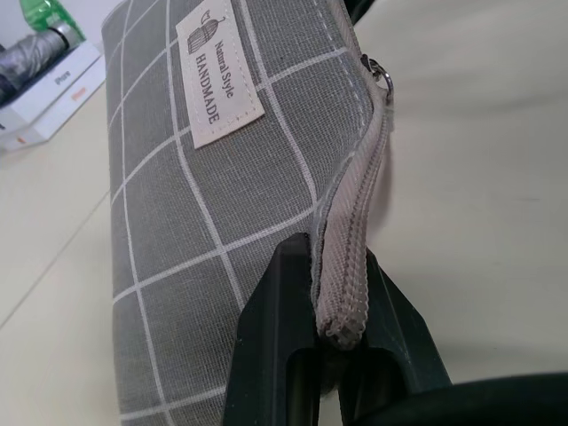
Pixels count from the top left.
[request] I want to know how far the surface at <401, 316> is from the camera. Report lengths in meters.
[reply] about 0.063 meters
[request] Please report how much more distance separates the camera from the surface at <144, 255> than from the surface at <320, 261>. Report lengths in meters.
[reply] about 0.059 meters
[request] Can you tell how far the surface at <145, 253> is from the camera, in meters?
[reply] about 0.127 meters
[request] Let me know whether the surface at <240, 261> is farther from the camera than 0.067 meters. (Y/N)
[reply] Y
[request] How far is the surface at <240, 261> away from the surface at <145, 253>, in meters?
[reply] about 0.043 meters
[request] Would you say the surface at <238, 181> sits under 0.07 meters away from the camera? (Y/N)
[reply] N
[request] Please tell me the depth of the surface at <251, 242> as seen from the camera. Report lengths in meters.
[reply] about 0.105 meters
